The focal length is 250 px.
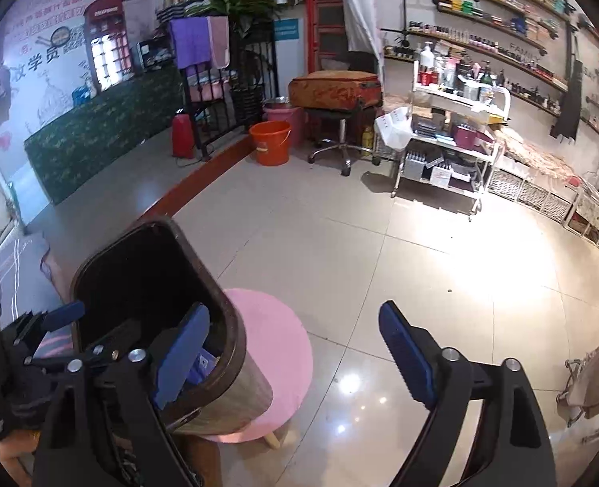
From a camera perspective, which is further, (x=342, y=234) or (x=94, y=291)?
(x=342, y=234)

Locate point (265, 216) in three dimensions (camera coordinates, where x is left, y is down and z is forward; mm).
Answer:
(176, -136, 1246)

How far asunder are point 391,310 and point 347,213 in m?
1.16

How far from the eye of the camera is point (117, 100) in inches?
62.54

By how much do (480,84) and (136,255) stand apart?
4.765ft

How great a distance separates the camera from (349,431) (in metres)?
0.55

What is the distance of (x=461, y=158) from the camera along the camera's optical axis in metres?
1.10

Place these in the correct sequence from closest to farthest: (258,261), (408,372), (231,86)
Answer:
(408,372)
(258,261)
(231,86)

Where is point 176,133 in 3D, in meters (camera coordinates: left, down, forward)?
(0.871, -0.783, 1.463)

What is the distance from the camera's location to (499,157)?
1.09m

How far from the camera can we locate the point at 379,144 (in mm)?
1576

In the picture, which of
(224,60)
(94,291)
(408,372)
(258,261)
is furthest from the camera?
(224,60)

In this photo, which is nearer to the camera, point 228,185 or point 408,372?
point 408,372

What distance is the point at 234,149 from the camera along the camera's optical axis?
165.0 cm

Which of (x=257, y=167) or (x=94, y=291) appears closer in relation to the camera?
(x=94, y=291)

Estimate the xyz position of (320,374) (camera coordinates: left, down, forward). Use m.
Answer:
(-0.068, 0.410, 0.693)

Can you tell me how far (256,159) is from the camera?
1.72m

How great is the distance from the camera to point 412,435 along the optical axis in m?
0.51

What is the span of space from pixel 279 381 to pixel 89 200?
6.238ft

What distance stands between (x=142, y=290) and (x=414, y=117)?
138.6cm

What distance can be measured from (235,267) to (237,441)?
0.75 metres

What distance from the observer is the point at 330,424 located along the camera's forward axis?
22.64 inches

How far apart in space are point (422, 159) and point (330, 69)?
2.787ft
